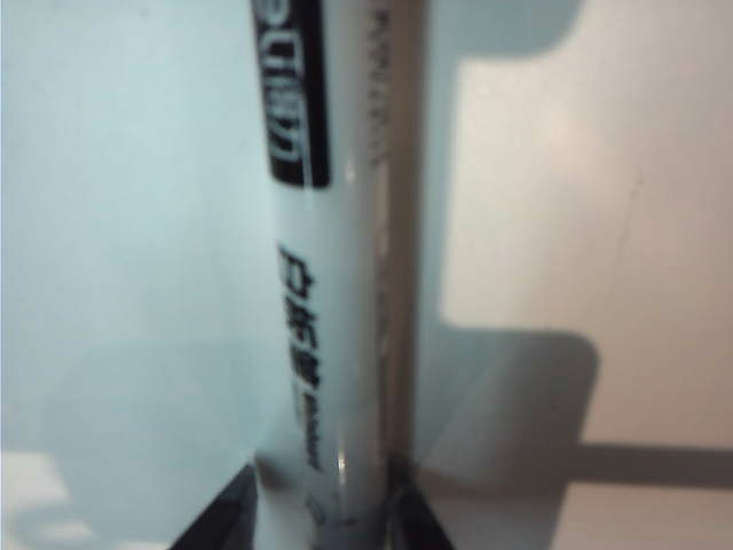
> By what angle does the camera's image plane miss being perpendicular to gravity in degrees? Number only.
30
